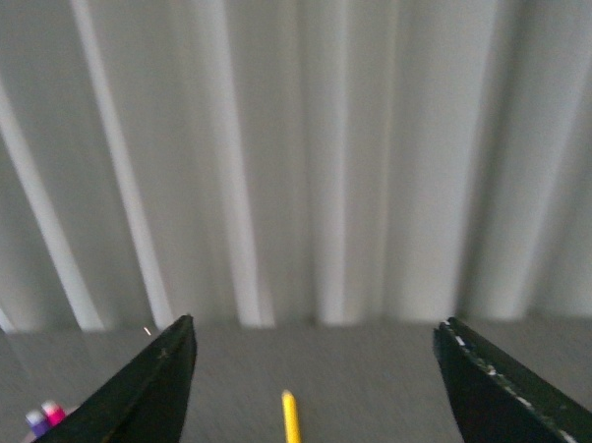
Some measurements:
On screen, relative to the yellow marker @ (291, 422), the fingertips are higher.
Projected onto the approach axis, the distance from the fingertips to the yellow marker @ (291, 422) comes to 9.3 in.
